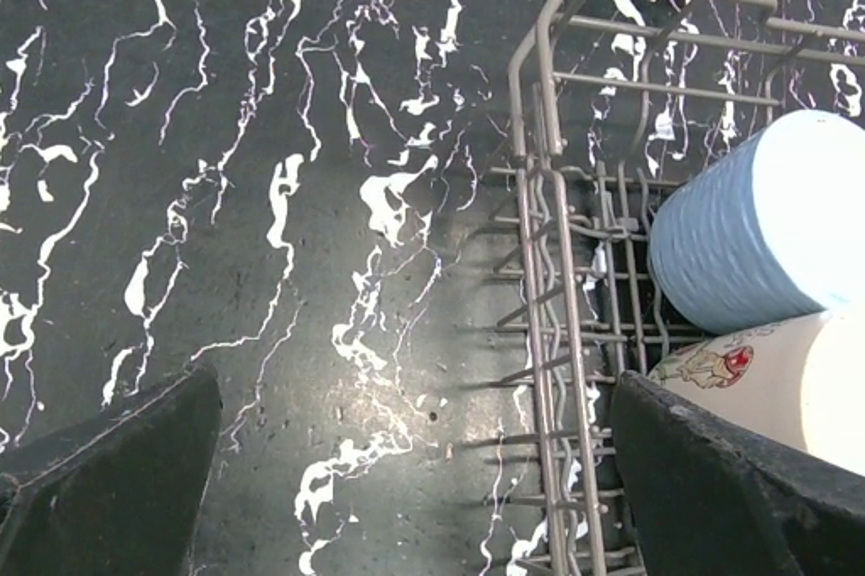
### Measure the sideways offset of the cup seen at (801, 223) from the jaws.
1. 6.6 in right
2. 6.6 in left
1. 6.6 in right

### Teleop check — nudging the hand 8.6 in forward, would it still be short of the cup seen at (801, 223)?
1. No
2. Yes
1. No

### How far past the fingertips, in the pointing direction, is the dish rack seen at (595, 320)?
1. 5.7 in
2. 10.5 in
1. 5.7 in

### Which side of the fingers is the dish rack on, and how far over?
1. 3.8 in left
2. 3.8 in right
2. 3.8 in right

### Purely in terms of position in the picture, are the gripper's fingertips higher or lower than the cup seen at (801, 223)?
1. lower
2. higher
1. lower

